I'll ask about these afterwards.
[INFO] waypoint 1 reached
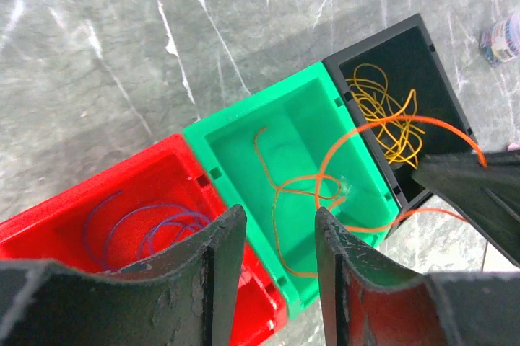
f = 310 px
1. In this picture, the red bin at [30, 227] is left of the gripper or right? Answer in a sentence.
I'd say left.
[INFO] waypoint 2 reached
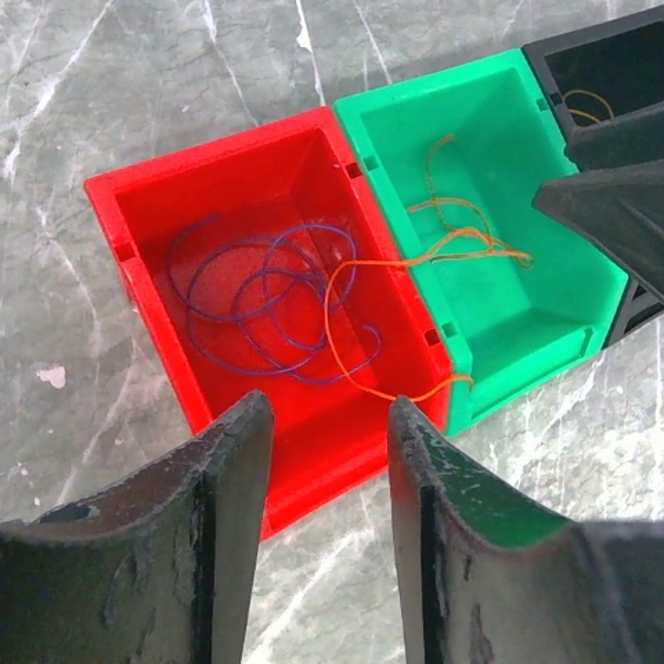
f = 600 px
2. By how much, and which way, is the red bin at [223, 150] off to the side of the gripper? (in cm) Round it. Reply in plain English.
5 centimetres to the left to line up with the red bin at [223, 150].
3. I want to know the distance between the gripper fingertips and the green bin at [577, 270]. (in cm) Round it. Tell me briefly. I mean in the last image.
approx 25 centimetres
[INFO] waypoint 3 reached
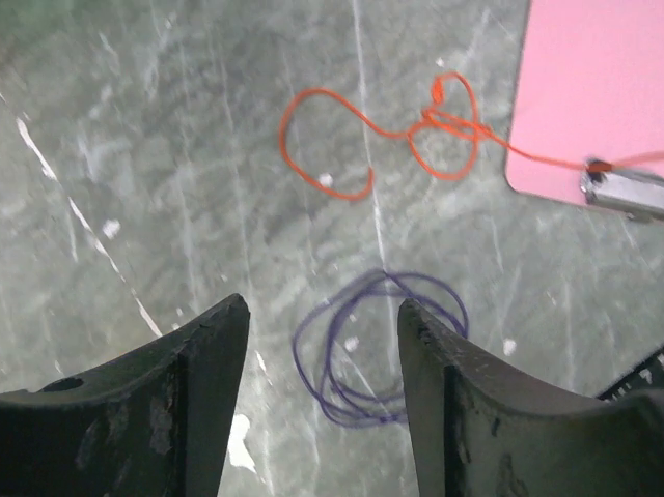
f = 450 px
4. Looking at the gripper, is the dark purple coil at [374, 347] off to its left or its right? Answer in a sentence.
That's right.
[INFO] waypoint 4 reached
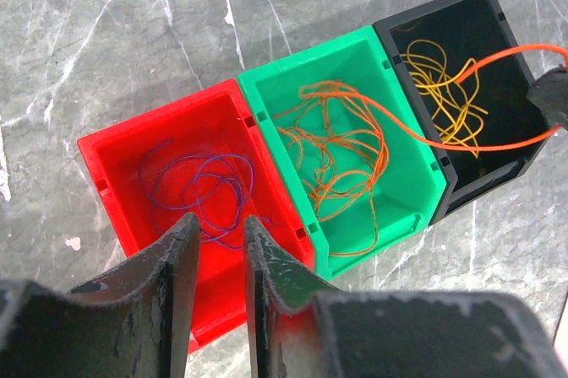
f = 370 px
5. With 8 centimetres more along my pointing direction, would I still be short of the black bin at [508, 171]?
yes
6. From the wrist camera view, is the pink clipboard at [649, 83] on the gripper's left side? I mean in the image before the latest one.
no
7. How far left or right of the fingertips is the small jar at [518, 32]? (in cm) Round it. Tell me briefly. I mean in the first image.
For the small jar at [518, 32]: 29 centimetres to the right.
